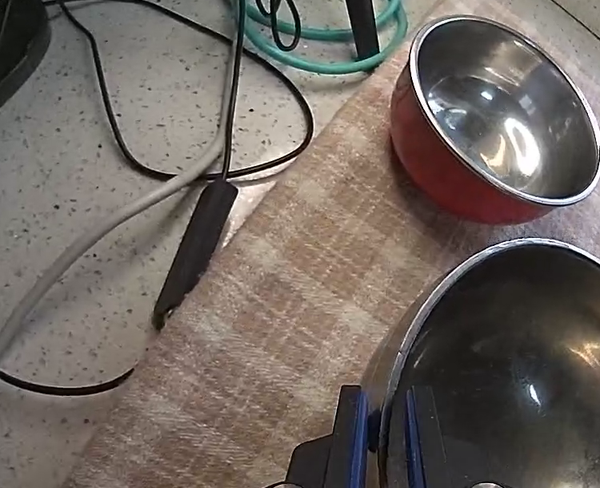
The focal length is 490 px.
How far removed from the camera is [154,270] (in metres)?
0.232

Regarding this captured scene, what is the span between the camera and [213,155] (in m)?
0.246

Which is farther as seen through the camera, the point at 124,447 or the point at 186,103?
the point at 186,103

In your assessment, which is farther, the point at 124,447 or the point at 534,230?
the point at 534,230

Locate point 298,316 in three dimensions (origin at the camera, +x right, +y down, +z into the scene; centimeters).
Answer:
(-0.1, 3.1, 20.9)

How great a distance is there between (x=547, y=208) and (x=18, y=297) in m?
0.250

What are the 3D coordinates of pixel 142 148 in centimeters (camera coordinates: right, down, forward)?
(-8.7, -5.1, 25.5)

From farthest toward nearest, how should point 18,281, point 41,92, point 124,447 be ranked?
point 41,92 > point 18,281 > point 124,447

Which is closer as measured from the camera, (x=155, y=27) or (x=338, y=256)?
(x=338, y=256)

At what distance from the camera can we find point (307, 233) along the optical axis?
22.3cm

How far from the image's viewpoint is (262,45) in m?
0.274

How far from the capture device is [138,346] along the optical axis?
217 millimetres

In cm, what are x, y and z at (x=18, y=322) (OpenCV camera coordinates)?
(-13.0, 3.3, 19.7)

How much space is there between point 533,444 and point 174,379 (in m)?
0.140

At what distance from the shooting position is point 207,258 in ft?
0.729

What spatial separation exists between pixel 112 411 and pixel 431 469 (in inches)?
5.35

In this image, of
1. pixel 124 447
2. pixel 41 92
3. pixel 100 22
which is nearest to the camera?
pixel 124 447

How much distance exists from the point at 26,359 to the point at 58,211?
7.5 cm

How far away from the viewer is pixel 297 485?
80mm

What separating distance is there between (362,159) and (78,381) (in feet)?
0.568

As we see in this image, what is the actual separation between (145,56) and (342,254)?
176 millimetres

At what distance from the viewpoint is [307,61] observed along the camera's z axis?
0.280 meters

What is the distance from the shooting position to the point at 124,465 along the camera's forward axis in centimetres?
16.7
